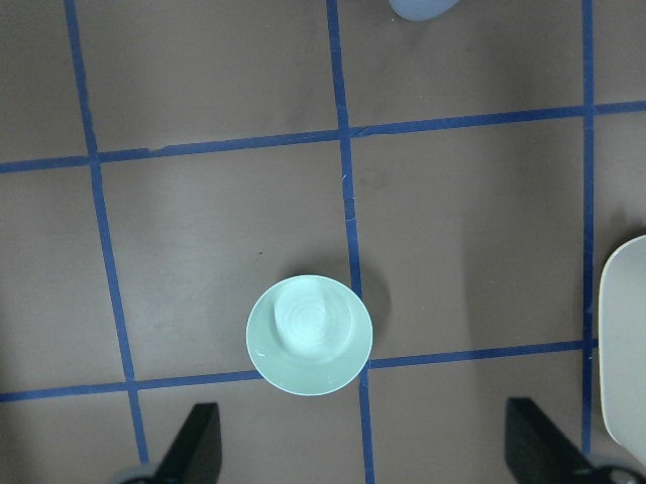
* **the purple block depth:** Purple block not found
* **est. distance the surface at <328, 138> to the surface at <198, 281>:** 0.193 m
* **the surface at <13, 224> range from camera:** 0.463 m
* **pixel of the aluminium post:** Not in view
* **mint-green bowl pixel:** <309, 334>
